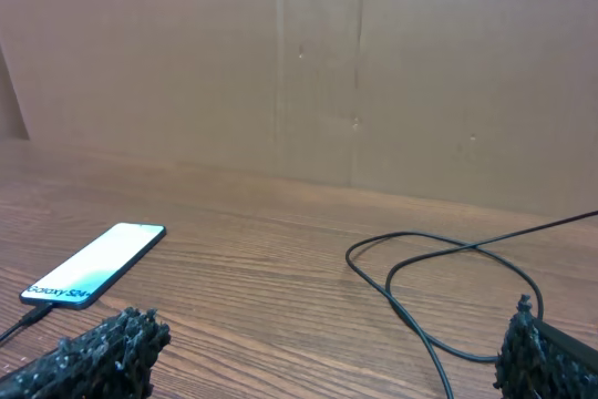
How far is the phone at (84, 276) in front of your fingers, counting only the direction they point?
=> Approximately 24.9 cm.
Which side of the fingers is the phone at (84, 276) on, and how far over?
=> Left: 27.7 cm.
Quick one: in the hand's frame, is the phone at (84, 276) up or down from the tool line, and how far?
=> Down: 17.1 cm.
